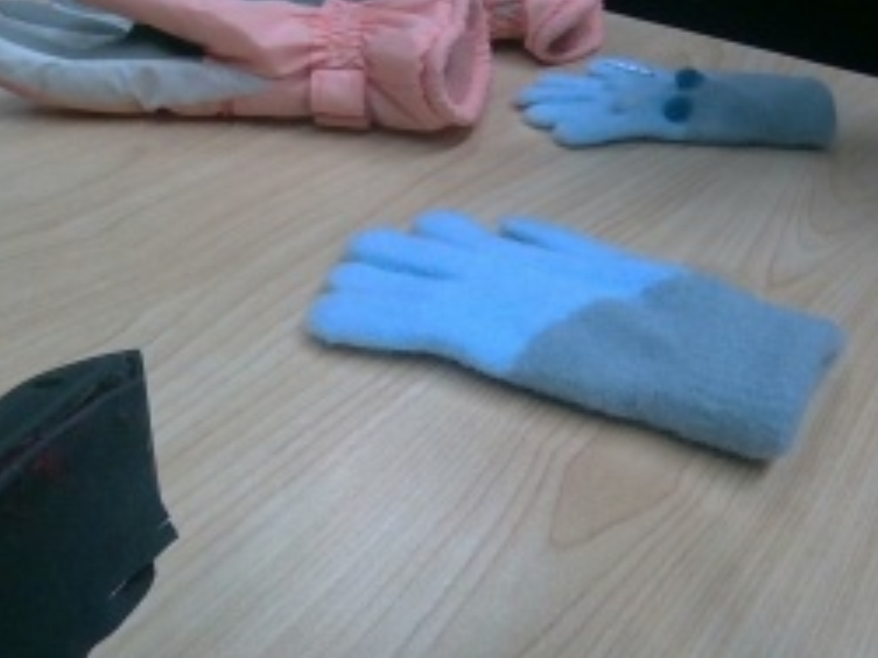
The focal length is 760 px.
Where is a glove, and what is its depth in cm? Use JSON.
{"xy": [606, 330], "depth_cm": 19.5}
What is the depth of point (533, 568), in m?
0.152
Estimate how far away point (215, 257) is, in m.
0.235
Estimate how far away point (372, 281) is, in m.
0.213
